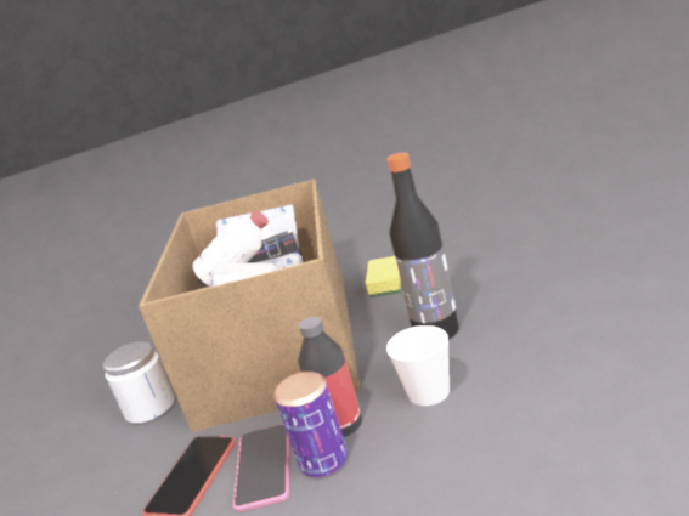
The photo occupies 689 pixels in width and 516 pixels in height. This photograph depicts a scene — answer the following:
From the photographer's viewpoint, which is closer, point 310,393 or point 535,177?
point 310,393

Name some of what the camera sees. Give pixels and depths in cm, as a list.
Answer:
- phone (263, 469): 88.1 cm
- bottle (232, 244): 106.0 cm

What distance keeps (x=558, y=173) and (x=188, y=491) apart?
1.13m

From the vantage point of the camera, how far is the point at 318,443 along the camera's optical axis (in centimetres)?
82.6

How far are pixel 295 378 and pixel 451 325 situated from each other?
31.7 centimetres

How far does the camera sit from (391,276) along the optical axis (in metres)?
1.24

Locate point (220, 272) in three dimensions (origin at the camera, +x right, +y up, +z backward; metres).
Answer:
(-0.188, -0.022, -1.022)

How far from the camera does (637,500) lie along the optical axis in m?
0.70

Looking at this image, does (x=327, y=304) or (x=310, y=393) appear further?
(x=327, y=304)

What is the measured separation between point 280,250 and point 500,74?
1880 mm

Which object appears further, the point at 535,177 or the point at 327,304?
the point at 535,177

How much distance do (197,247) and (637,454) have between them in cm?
84.9

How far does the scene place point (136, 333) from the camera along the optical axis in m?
1.36

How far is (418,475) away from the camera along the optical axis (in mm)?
814

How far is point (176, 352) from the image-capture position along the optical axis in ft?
3.13

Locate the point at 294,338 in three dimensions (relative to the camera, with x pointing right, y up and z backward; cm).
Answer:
(-7.1, -11.4, -95.8)

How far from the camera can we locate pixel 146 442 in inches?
39.94

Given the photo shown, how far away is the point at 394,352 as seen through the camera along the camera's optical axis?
942mm
